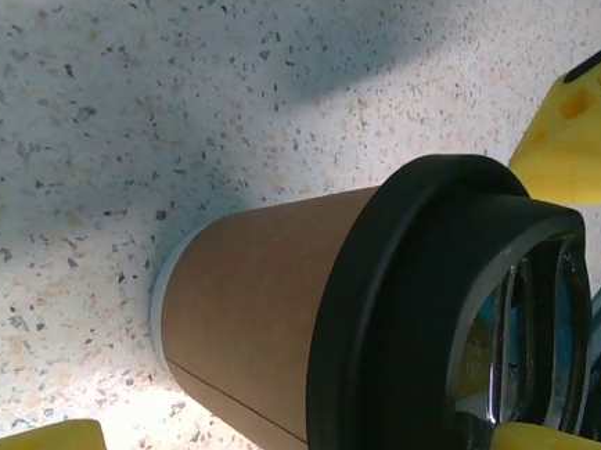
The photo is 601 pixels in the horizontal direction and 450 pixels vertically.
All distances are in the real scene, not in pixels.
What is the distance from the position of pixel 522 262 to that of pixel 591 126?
0.074 m

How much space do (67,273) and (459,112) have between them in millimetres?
213

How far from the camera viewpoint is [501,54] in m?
0.315

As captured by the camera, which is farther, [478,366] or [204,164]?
[204,164]

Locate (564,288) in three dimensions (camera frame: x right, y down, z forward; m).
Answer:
(0.060, 0.015, 0.123)

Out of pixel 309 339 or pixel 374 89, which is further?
pixel 374 89

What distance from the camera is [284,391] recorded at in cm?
10.1

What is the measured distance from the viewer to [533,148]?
0.164 m

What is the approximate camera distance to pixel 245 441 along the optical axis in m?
0.190

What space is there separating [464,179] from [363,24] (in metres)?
0.143

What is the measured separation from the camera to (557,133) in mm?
162

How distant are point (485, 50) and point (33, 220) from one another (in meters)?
0.254

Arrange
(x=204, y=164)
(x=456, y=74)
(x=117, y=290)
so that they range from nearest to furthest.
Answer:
(x=117, y=290) < (x=204, y=164) < (x=456, y=74)

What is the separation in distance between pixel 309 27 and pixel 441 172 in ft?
0.413

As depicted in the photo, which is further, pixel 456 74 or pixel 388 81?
pixel 456 74

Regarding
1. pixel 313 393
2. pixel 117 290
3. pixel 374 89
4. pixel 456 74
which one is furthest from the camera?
pixel 456 74

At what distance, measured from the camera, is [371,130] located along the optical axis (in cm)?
23.6

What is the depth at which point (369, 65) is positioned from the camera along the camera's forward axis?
0.234m

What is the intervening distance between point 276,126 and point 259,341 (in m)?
0.107

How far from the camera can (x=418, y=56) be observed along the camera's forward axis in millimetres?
260

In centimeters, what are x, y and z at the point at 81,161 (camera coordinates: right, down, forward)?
(-6.2, -1.8, 15.0)

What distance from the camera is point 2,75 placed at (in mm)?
136

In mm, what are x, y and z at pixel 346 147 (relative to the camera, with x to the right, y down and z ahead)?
(19, -32, 225)
